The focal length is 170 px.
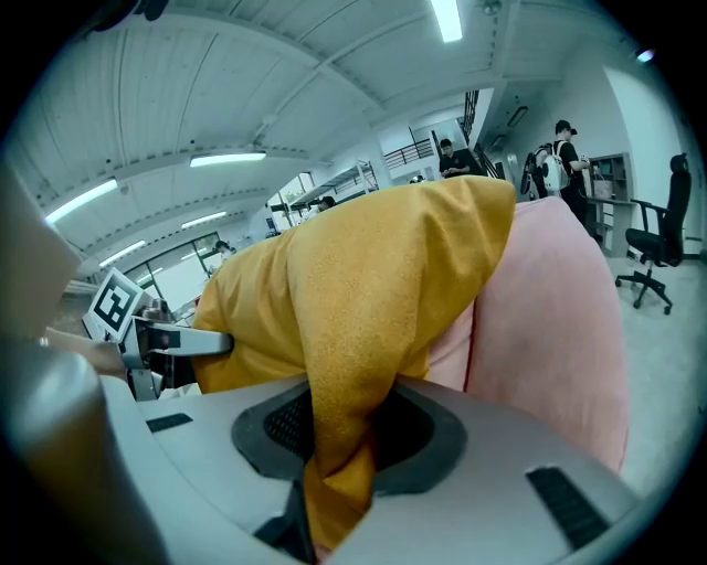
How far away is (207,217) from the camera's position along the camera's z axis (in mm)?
3225

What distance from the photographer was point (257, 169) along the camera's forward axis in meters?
2.815

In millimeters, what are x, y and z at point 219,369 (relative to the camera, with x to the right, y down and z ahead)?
(-196, 120, 189)

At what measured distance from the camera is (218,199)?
3.102m

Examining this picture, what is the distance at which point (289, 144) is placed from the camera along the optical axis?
8.076 feet

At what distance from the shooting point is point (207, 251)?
422.1 cm

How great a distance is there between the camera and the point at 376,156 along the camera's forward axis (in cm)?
248.9

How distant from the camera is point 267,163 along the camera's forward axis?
277.7cm

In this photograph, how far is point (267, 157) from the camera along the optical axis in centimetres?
238.5

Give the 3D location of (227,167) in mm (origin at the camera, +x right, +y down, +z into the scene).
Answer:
(-2331, -2203, 2226)

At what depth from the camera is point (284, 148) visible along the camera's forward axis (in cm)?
252.5
